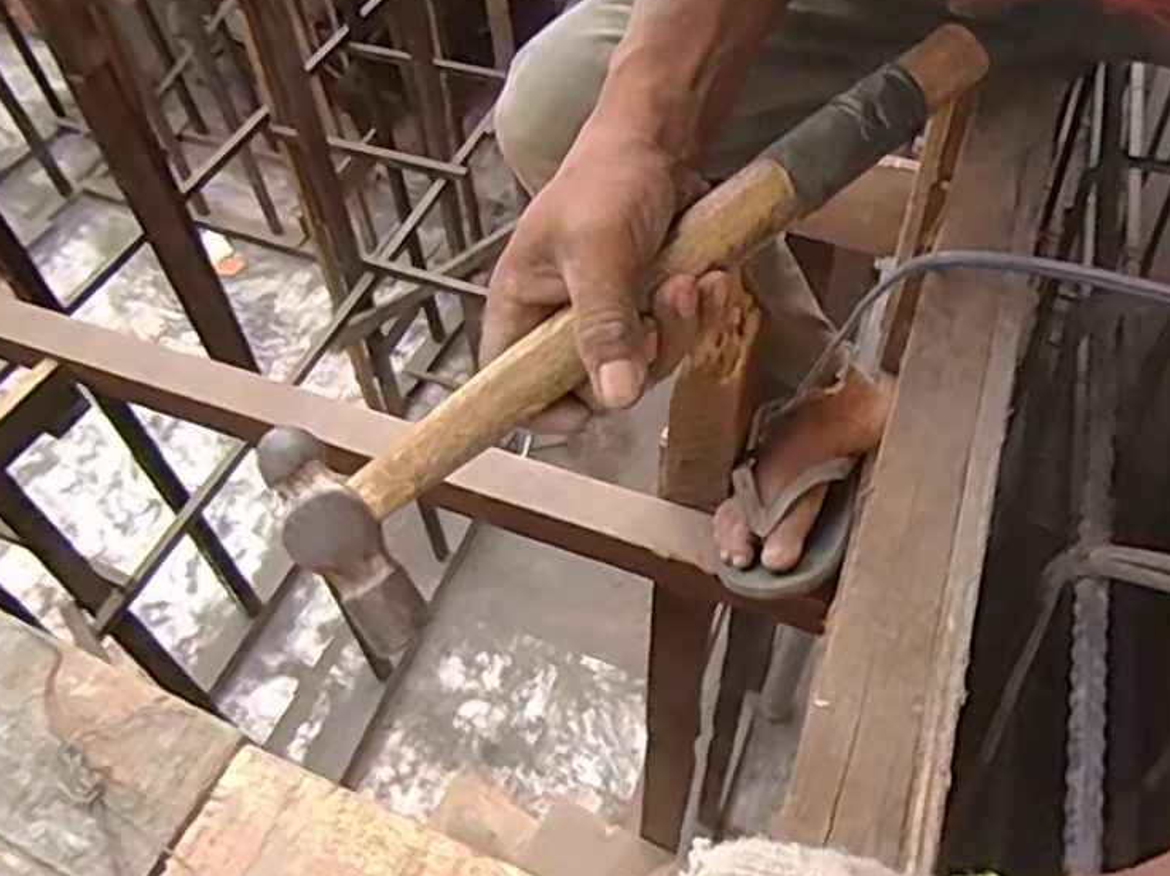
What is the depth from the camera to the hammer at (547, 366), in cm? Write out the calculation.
Edges: (349, 619), (952, 26)
Physical span across the view: about 33.3 cm
Span in pixels = sqrt((952 - 349)^2 + (619 - 26)^2) = 846 px
Focal length: about 930 px
Depth = focal length * physical span / span in pixels = 930 * 33.3 / 846 = 36.6 cm
